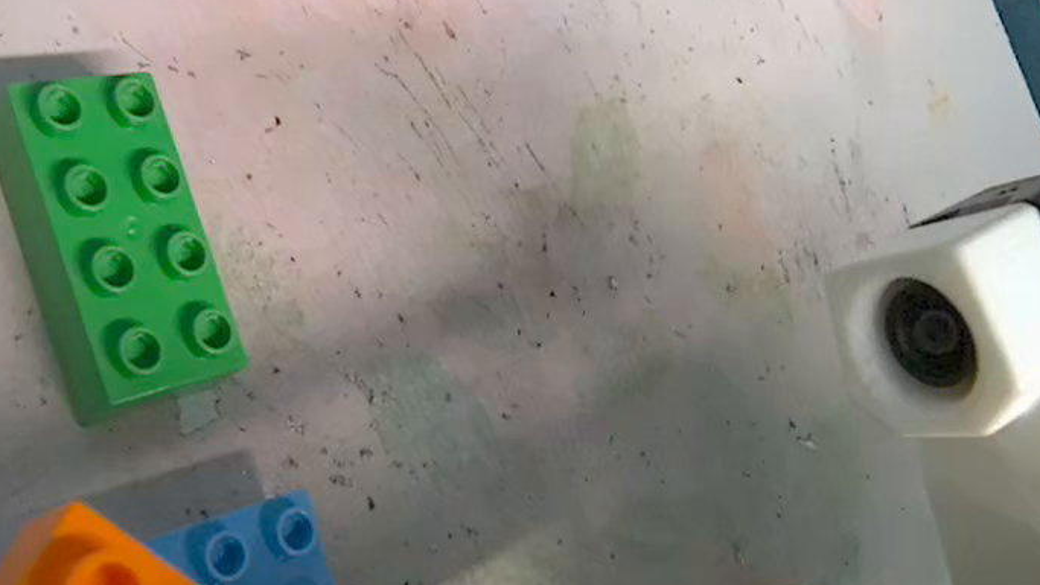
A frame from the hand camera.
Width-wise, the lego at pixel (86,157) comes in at 1.4 in.
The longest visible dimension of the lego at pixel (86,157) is 2.5 in.
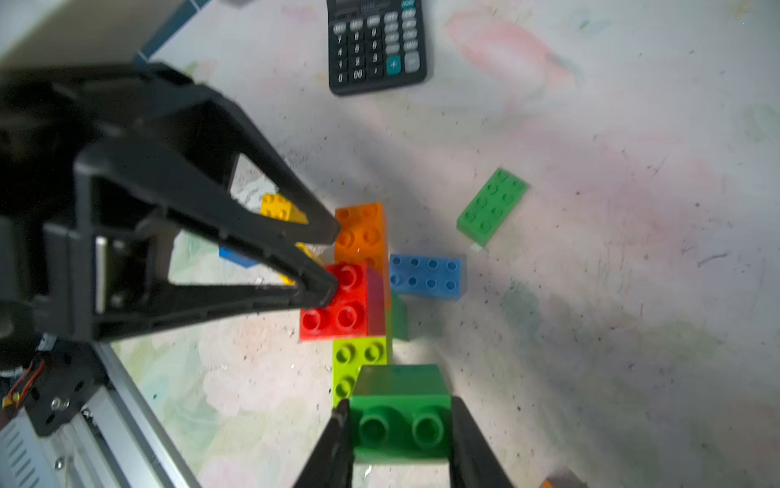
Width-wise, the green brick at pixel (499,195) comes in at 1.3 in.
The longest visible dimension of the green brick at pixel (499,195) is 2.7 in.
